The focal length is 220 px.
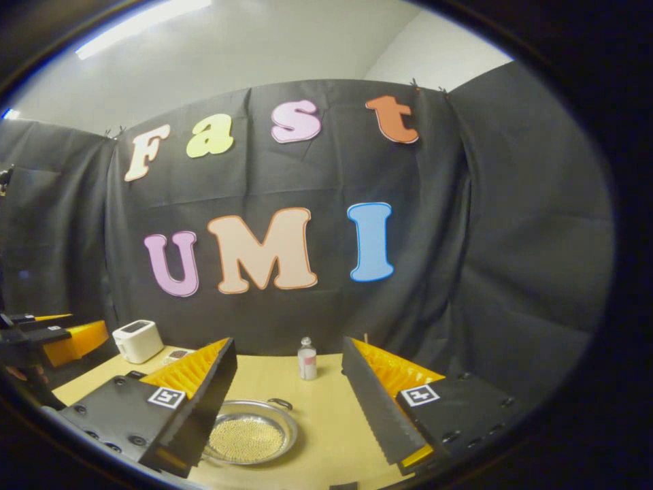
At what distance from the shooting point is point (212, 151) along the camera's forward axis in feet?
2.183

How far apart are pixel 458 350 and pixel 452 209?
66.3cm

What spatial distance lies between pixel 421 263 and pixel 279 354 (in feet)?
2.254

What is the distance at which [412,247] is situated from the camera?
76.3cm

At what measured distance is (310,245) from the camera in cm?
73.6

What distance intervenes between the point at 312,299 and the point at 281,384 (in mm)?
367

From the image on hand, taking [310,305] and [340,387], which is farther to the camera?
[310,305]

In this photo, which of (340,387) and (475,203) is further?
(475,203)

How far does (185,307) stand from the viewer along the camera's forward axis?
27.85 inches

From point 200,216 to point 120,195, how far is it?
1.613ft

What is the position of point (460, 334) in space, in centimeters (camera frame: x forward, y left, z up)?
(73.2, -59.7, -41.6)

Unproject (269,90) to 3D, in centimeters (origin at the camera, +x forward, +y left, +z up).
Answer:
(66.7, 19.9, 73.6)

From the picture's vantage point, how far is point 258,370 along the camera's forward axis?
65.6cm

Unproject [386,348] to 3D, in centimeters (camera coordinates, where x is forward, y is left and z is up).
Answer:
(80.2, -27.1, -48.2)

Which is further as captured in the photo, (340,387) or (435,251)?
(435,251)

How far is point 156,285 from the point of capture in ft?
2.224

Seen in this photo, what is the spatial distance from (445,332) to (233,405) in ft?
2.898

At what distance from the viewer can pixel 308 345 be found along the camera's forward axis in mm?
612

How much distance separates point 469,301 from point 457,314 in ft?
0.314

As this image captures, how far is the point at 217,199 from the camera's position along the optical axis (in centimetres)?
68.7

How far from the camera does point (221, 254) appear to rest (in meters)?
0.707
